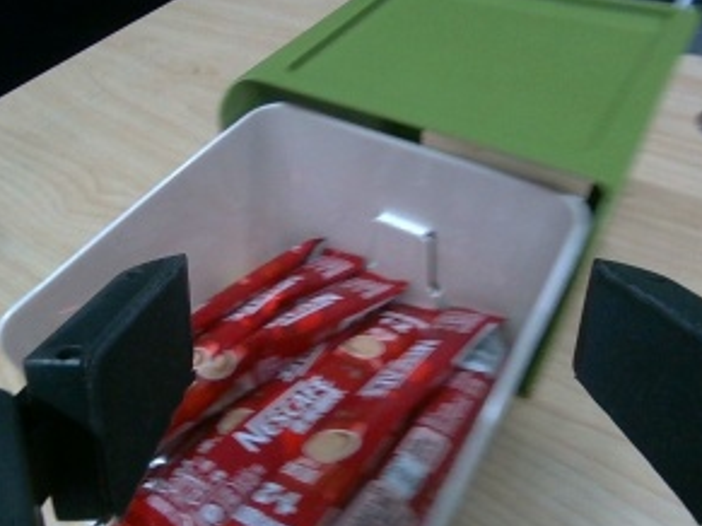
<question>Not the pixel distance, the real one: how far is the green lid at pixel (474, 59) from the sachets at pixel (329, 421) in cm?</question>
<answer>14.5</answer>
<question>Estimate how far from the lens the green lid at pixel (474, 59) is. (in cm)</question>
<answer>20.4</answer>
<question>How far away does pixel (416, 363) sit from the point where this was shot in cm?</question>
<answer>18.4</answer>
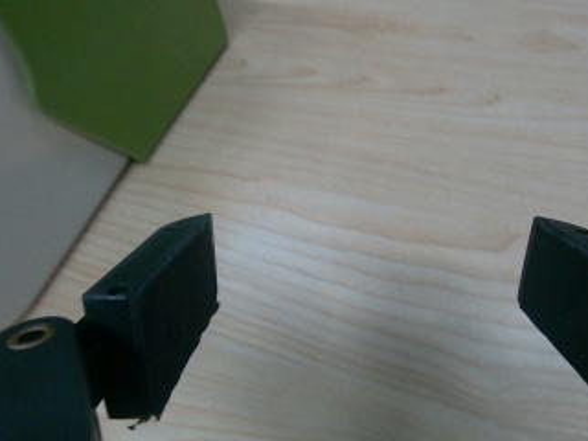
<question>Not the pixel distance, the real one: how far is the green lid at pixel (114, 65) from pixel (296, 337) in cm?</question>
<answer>15.3</answer>
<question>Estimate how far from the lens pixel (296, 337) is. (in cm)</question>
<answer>16.9</answer>
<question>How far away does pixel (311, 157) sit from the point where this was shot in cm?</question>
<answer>22.2</answer>
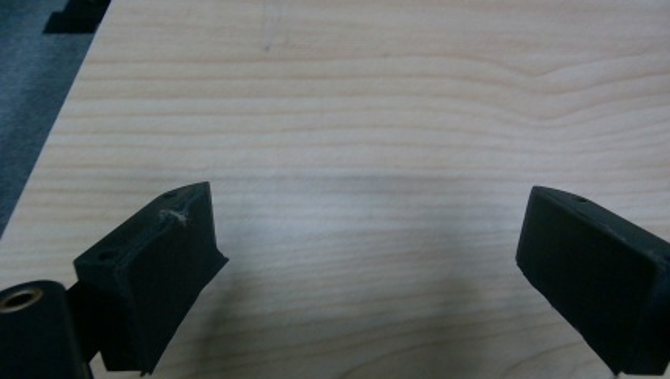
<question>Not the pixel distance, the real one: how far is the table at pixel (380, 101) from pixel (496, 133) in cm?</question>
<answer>4.9</answer>
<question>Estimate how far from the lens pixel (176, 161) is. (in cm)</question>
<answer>13.1</answer>
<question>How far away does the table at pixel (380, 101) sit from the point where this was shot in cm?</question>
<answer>14.6</answer>
